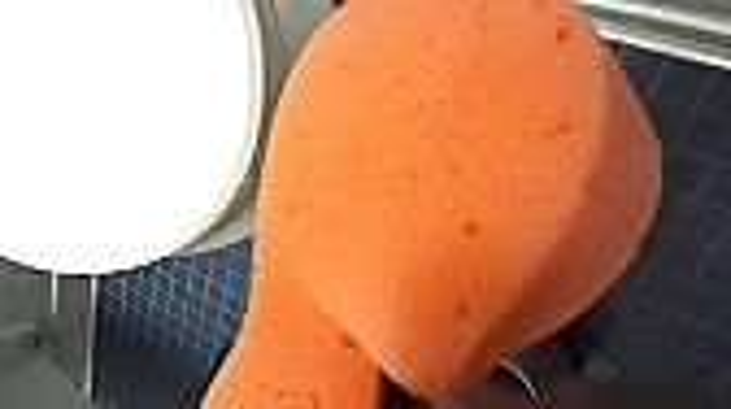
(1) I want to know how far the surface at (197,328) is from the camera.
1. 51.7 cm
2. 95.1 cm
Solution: 2
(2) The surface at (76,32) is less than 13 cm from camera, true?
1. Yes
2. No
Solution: 2
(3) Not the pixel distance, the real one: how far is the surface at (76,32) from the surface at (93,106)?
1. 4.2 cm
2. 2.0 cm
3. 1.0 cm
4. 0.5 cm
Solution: 1
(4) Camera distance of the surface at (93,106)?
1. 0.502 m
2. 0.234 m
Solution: 2
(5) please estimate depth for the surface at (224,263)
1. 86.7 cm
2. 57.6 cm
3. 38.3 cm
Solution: 1
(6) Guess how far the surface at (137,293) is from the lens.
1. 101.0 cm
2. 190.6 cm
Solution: 1
